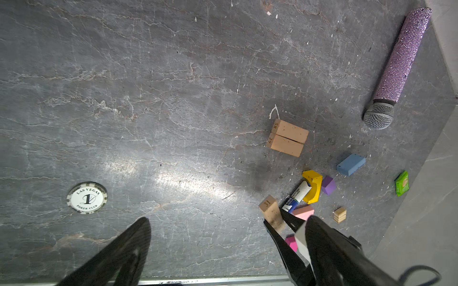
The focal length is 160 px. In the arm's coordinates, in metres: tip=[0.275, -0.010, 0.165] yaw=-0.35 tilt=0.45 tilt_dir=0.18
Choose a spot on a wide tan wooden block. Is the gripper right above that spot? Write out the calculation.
Wide tan wooden block: at (279, 143)
Where the gripper would land: (185, 147)
Gap right in the image ≈ 0.158 m
Gap up in the image ≈ -0.008 m (measured parallel to the ground, though from here the point appears above the landing spot)
Image right, in the arm's axes = (cos(yaw), sin(yaw)) = (cos(-0.35), sin(-0.35)) = (0.939, -0.343)
Image up, in the arm's axes = (-sin(yaw), cos(yaw)) = (0.343, 0.939)
Move = gap right × image right + gap up × image up = 0.158 × (0.939, -0.343) + (-0.008) × (0.343, 0.939) = (0.146, -0.062) m
Target = tip + move = (0.275, -0.010) + (0.146, -0.062) = (0.421, -0.072) m
Length of the move = √(0.146² + (-0.062)²) = 0.159 m
Lined up (within 0.02 m)? 0.159 ≥ 0.02, so no
